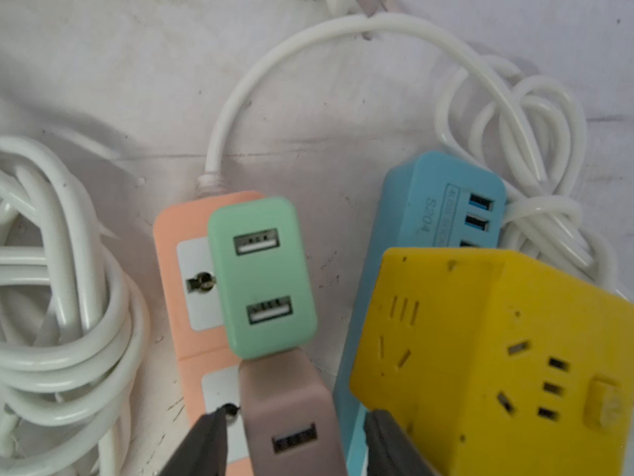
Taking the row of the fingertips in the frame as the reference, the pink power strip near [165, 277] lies above it.
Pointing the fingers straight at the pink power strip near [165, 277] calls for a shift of 5.1 cm to the left and 1.6 cm up.
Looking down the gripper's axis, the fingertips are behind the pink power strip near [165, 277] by 4.9 cm.
